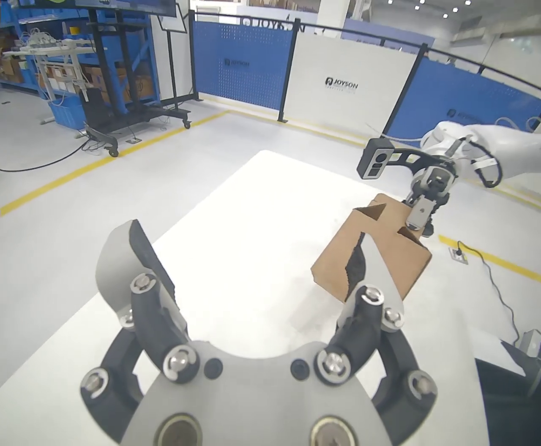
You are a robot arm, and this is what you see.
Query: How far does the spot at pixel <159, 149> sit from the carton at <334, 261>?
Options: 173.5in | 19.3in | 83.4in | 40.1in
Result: 83.4in
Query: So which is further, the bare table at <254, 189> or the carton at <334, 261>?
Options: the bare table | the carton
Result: the bare table
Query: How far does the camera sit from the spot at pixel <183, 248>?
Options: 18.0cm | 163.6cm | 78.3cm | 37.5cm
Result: 37.5cm
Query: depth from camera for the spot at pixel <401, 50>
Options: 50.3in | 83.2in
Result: 83.2in
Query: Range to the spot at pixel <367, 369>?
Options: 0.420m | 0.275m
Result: 0.275m
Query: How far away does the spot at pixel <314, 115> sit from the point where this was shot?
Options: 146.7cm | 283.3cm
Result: 283.3cm
